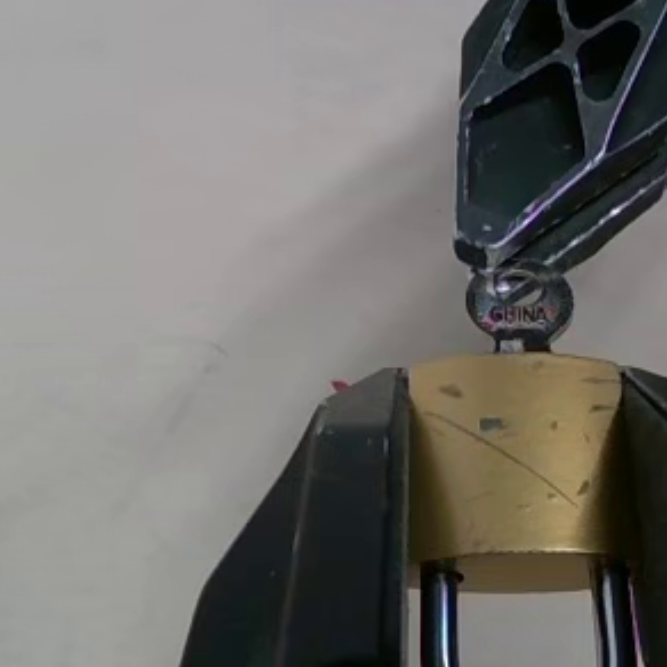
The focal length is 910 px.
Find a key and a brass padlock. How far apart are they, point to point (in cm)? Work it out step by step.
Key: at (515, 314), depth: about 10.2 cm
Brass padlock: at (515, 489), depth: about 8.8 cm
Difference in the image plane: about 1.8 cm
Depth difference = 10.2 - 8.8 = 1.4 cm
Straight-line distance = sqrt(difference in the image plane^2 + depth difference^2) = sqrt(1.8^2 + 1.4^2) = 2.3 cm
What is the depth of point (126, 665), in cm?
16.9
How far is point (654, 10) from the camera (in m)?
0.103
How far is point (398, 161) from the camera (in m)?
0.280
